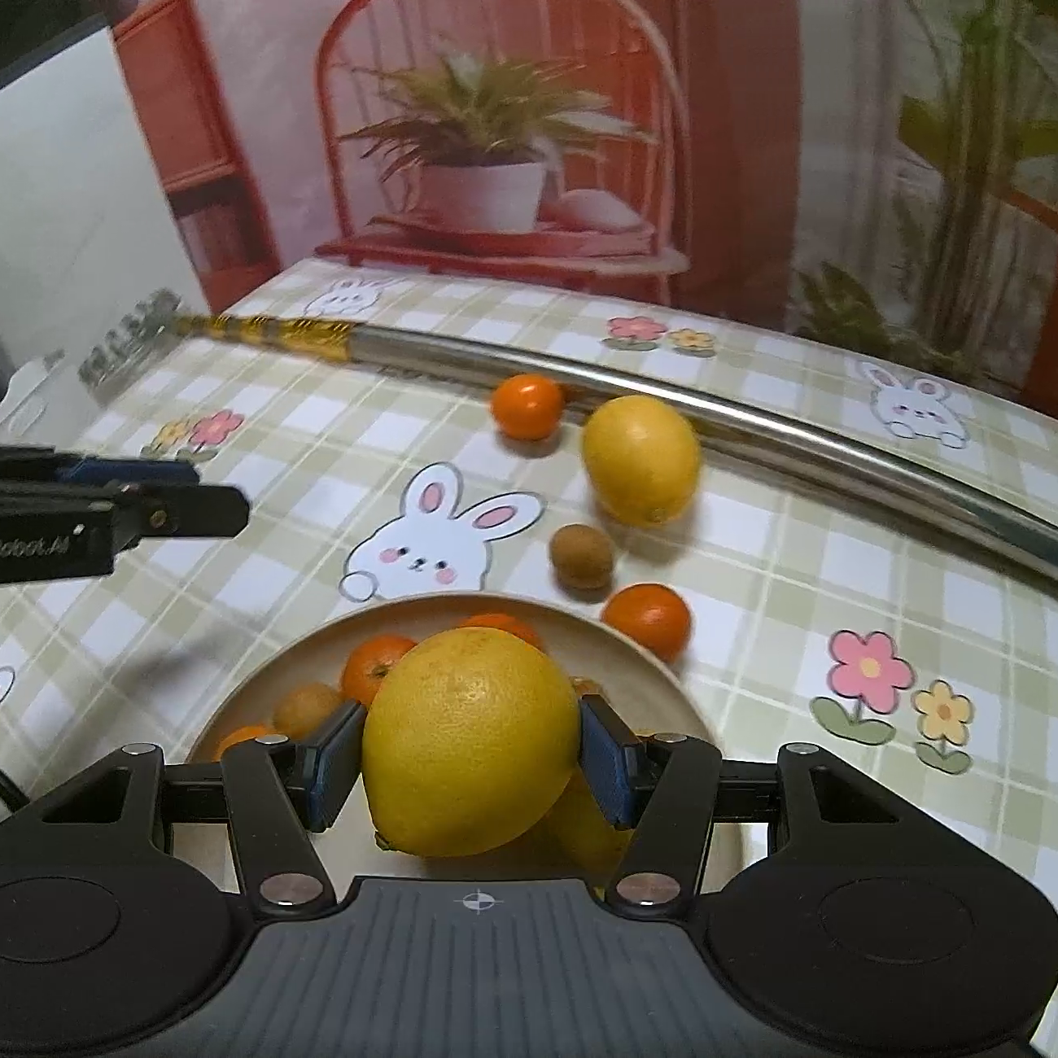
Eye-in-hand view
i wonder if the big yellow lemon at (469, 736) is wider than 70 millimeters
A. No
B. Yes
A
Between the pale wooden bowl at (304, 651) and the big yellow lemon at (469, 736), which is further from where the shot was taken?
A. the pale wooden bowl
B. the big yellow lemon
A
